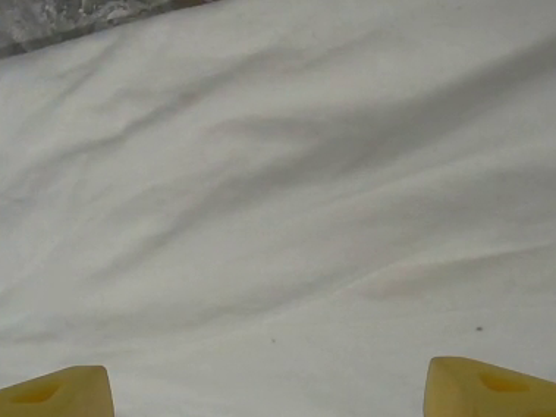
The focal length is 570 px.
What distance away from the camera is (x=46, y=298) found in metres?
0.268

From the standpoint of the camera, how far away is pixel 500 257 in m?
0.190

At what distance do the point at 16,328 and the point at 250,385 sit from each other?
0.125 metres

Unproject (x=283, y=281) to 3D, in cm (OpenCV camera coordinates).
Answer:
(0.2, 2.7, 22.0)

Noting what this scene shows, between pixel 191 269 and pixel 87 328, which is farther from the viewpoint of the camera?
pixel 87 328

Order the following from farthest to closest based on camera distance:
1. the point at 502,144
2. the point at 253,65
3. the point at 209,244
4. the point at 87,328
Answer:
the point at 87,328
the point at 209,244
the point at 253,65
the point at 502,144

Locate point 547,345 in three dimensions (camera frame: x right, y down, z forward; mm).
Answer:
(87, 44, 190)

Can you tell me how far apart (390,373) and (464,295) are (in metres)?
0.041

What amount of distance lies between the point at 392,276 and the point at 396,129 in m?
0.052

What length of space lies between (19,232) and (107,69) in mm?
93

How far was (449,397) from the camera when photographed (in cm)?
8.5

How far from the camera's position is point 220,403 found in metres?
0.244

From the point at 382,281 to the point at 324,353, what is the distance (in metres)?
0.037

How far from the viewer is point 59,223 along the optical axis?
256 mm

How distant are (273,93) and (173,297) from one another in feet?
0.314

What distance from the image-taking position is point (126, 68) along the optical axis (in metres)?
0.225

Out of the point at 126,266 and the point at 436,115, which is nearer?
the point at 436,115

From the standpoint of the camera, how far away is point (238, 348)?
9.23 inches

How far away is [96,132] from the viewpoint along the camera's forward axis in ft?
0.778

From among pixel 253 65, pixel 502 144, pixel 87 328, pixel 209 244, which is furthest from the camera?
pixel 87 328

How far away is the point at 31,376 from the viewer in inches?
11.13

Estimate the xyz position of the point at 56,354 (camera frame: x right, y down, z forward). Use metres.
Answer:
(-0.105, 0.069, 0.273)

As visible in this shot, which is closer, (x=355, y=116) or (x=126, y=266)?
(x=355, y=116)
